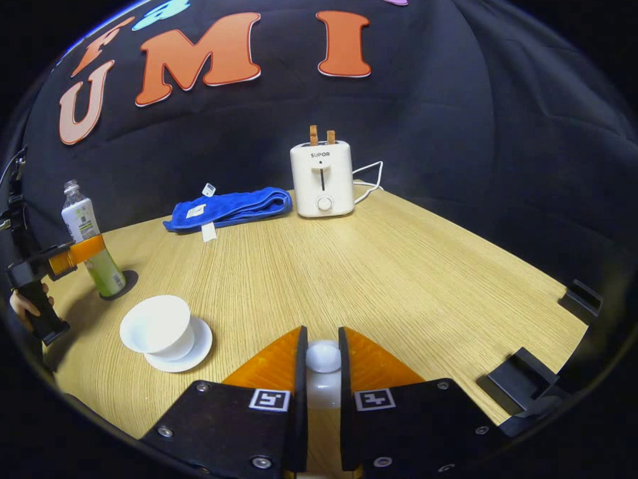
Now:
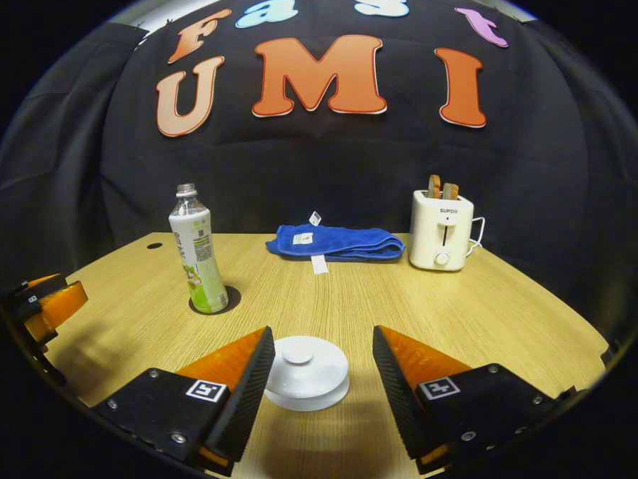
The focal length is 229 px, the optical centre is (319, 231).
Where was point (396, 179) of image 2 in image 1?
[282, 138]
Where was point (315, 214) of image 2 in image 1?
[208, 186]
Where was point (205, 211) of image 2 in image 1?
[85, 200]
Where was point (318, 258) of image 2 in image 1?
[208, 226]
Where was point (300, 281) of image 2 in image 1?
[189, 251]
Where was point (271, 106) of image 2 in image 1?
[152, 94]
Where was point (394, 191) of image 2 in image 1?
[282, 149]
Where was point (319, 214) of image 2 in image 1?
[212, 185]
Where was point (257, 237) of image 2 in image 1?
[160, 220]
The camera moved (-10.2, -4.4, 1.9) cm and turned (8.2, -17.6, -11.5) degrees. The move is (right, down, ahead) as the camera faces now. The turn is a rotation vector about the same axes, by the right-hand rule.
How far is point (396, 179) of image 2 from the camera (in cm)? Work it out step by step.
In image 1: (282, 138)
Lens distortion: too large to triangulate
Estimated depth ≈ 67.5 cm
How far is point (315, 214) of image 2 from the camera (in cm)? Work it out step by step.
In image 1: (208, 186)
Lens distortion: too large to triangulate
Estimated depth ≈ 75.6 cm
